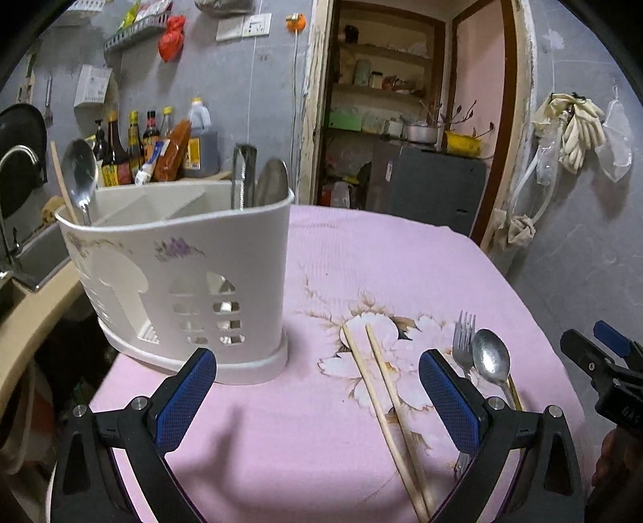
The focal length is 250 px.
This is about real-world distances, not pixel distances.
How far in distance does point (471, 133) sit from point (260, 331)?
5.203ft

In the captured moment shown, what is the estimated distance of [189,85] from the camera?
1.726 feet

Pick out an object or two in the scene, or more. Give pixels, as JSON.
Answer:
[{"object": "chopstick", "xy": [62, 182]}]

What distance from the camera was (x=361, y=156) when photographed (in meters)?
1.716

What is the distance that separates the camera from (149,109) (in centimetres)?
55.8

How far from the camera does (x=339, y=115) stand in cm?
150.2

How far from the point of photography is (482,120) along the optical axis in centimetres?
92.8

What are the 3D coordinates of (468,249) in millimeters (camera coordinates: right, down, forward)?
(285, -58, 403)

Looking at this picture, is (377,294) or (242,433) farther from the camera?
(377,294)

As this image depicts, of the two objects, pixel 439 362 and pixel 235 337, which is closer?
pixel 439 362

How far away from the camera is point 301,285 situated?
0.263 metres

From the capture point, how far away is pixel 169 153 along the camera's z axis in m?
0.541

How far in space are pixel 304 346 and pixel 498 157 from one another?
96.9cm

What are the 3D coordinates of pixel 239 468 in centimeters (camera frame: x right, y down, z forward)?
(-4.7, 11.4, 11.3)

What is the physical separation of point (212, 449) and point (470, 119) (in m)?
1.723

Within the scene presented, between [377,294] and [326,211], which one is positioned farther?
[326,211]

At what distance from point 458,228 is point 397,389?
4.080ft

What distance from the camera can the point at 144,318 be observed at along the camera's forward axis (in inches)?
5.12
